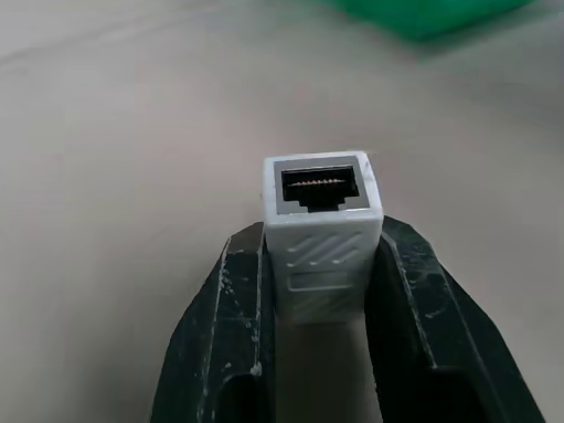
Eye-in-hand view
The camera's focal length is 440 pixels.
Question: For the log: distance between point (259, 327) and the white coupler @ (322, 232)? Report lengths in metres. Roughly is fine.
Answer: 0.02 metres or so.

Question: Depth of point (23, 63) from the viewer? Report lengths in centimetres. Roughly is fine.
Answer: Estimated at 20 centimetres.

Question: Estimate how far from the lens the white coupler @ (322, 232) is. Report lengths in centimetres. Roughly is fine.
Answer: Close to 8 centimetres.

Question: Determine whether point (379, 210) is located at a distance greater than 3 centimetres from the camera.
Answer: yep

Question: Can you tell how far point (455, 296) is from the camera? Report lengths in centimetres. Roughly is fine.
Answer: It's roughly 6 centimetres from the lens.

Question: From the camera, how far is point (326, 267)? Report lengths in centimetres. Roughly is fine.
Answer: Somewhere near 8 centimetres.

